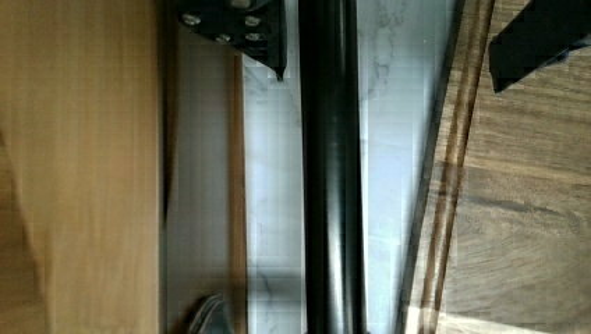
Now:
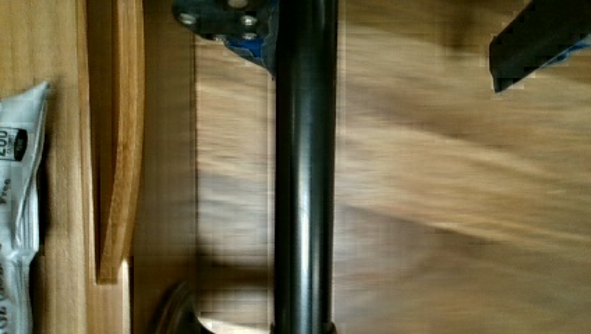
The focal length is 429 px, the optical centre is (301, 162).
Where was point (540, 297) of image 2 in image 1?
out of view
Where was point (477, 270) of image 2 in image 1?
out of view
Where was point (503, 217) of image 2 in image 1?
out of view
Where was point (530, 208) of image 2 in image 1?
out of view
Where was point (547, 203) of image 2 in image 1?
out of view
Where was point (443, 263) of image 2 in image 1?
out of view
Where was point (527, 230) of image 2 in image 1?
out of view
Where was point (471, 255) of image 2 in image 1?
out of view
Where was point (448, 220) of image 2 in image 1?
out of view
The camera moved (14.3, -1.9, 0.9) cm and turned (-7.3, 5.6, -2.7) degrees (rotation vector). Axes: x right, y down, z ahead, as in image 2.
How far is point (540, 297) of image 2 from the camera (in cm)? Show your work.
Same point in image 1: out of view, so can't triangulate
Depth: about 23.1 cm
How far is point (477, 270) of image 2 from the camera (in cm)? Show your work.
Same point in image 1: out of view, so can't triangulate
Depth: about 22.8 cm
